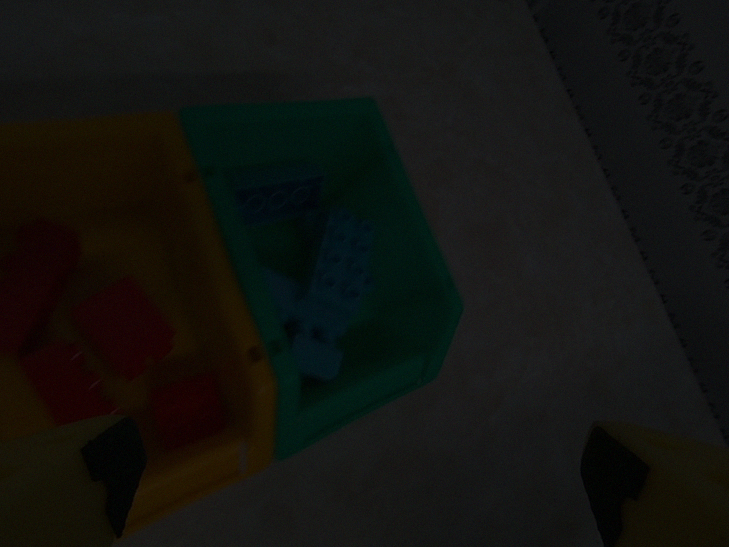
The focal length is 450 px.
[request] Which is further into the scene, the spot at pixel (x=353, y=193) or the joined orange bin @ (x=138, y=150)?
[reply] That's the spot at pixel (x=353, y=193).
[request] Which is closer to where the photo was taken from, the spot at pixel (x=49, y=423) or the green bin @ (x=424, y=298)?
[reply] The closer one is the spot at pixel (x=49, y=423).
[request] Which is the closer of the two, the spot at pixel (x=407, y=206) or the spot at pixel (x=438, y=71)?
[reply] Looks like the spot at pixel (x=407, y=206).
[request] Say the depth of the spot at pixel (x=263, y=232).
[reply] Looks like 0.299 metres.
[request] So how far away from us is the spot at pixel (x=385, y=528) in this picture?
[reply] About 0.286 metres.
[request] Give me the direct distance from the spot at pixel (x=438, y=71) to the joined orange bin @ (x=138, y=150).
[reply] My estimate is 0.318 metres.
